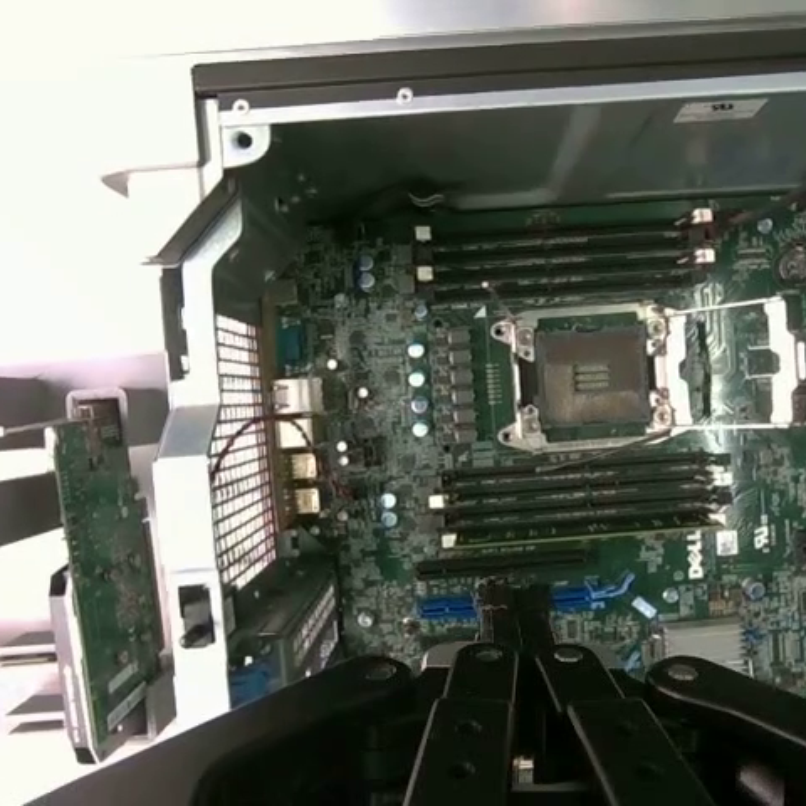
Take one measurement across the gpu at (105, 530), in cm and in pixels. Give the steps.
Actual size ≈ 16.2 cm
Opposite edges: (91, 404), (130, 734)
Size in pixels = sqrt((130 - 91)^2 + (734 - 404)^2) = 332 px
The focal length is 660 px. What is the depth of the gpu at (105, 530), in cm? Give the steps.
Depth = focal length * actual size / size in pixels = 660 * 16.2 / 332 = 32.2 cm
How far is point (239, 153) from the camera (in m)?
0.20
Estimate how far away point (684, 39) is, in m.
0.20
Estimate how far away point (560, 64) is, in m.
0.20
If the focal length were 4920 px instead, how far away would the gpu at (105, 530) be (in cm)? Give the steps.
Depth = focal length * actual size / size in pixels = 4920 * 16.2 / 332 = 240.1 cm
